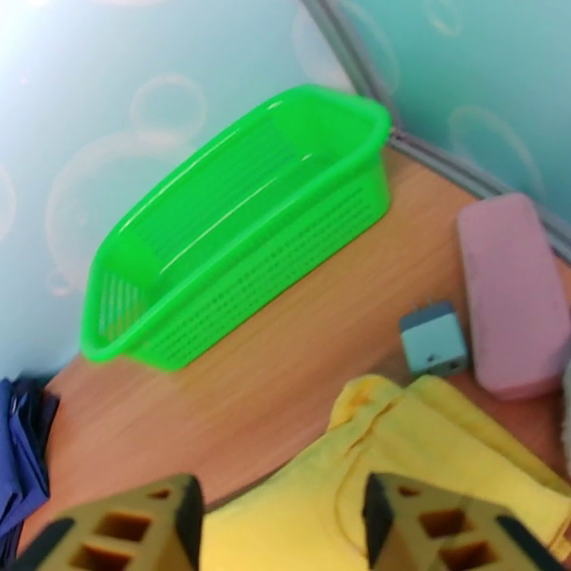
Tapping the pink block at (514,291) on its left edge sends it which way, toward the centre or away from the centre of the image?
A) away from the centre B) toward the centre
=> A)
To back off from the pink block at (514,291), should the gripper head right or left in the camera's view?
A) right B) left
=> B)
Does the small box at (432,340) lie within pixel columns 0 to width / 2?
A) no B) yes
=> A)
